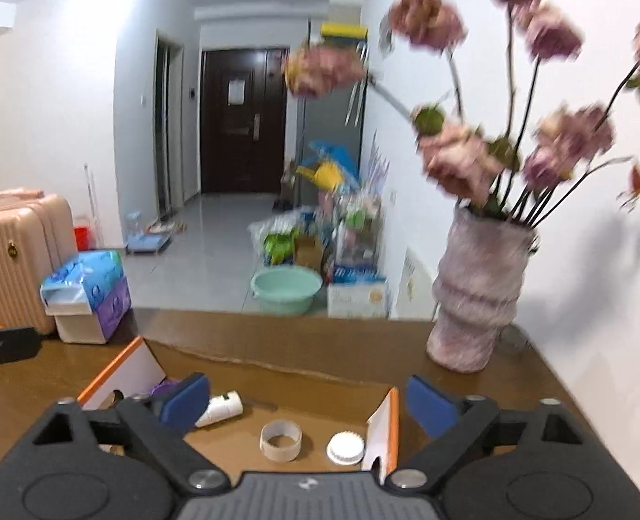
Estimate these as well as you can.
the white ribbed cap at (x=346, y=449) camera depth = 33 cm
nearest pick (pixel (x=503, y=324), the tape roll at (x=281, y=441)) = the tape roll at (x=281, y=441)
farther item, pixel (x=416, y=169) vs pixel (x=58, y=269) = pixel (x=416, y=169)
